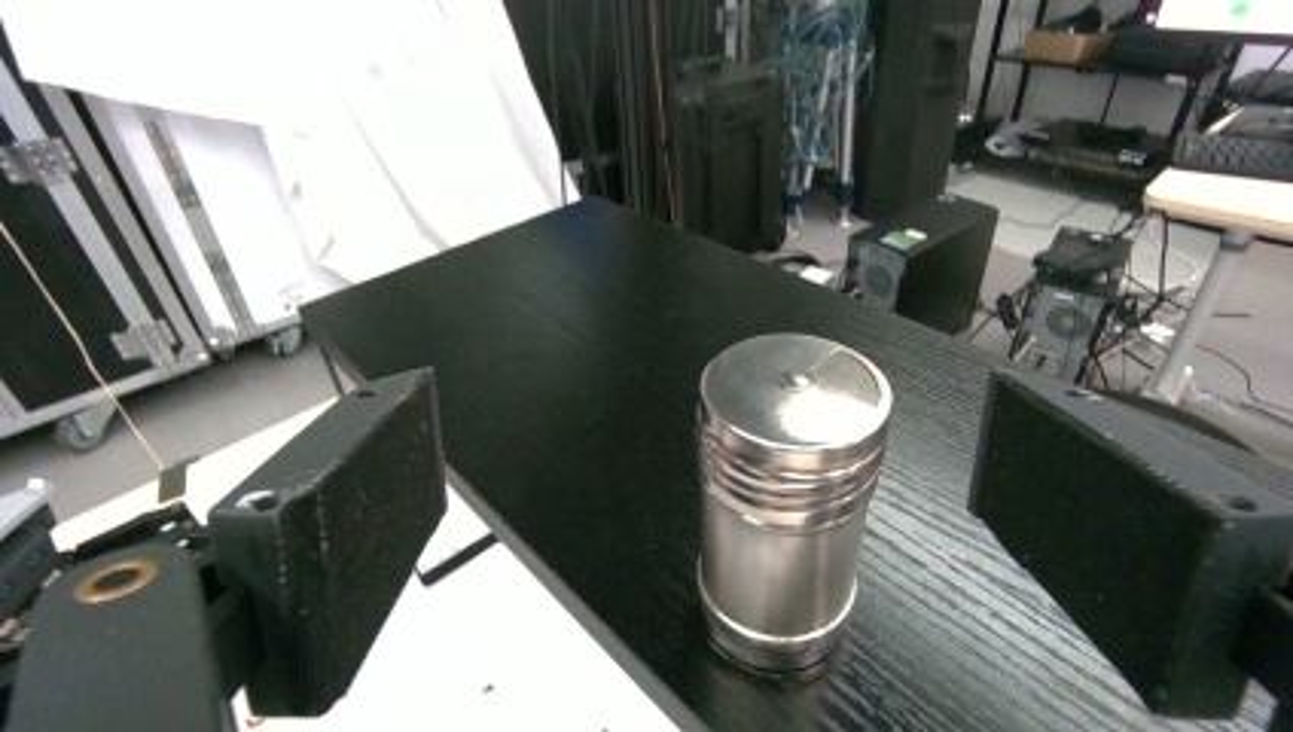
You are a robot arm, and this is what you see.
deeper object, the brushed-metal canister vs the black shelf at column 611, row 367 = the black shelf
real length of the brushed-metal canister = 9 centimeters
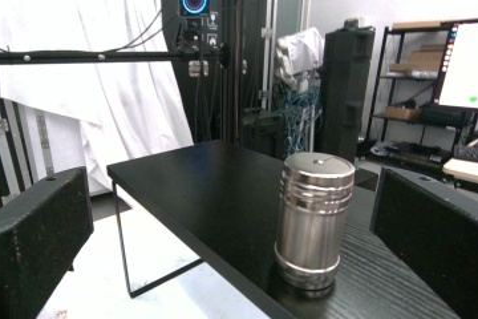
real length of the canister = 9 centimeters
